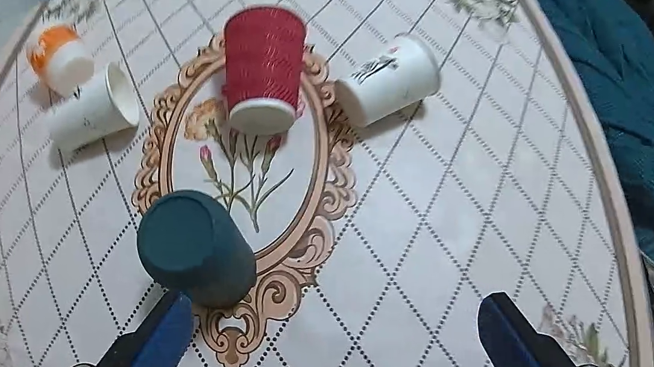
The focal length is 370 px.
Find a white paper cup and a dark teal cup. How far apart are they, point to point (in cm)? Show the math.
White paper cup: pixel (402, 75), depth: about 33.8 cm
Dark teal cup: pixel (191, 246), depth: about 20.9 cm
Offset in the image plane: about 20.8 cm
Depth offset = 33.8 - 20.9 = 12.9 cm
Total distance = sqrt(offset in the image plane^2 + depth offset^2) = sqrt(20.8^2 + 12.9^2) = 24.5 cm
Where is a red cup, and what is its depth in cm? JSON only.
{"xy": [264, 37], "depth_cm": 32.7}
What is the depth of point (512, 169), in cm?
37.4
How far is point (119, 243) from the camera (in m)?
0.31
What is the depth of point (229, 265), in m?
0.23
